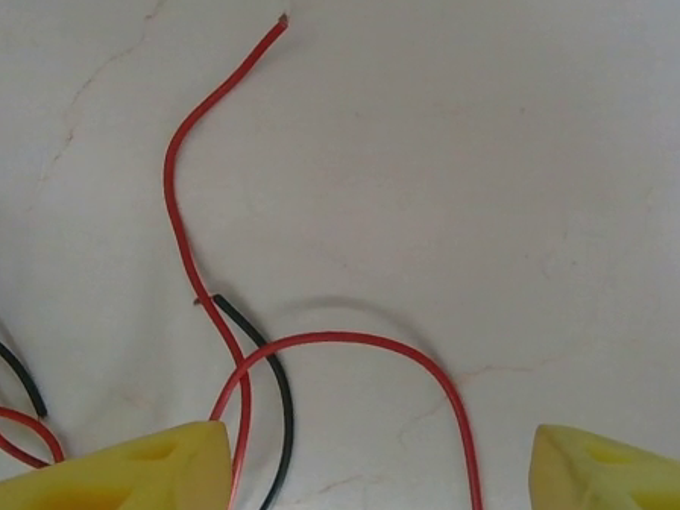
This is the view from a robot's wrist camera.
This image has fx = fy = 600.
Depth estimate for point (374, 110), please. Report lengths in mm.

192 mm

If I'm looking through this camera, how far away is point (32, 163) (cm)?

22.5 cm

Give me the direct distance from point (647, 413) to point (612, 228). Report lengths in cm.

5.7 cm

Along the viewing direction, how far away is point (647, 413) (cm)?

17.5 cm

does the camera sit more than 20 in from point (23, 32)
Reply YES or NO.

NO

